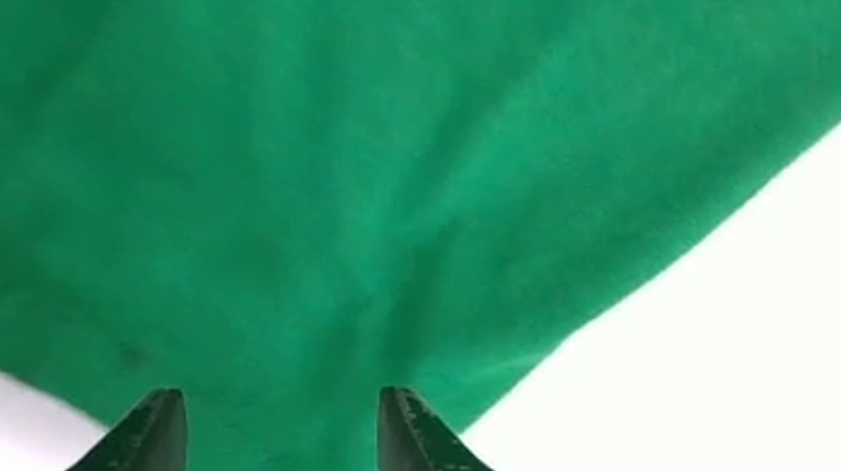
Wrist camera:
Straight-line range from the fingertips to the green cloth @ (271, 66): 5 cm.
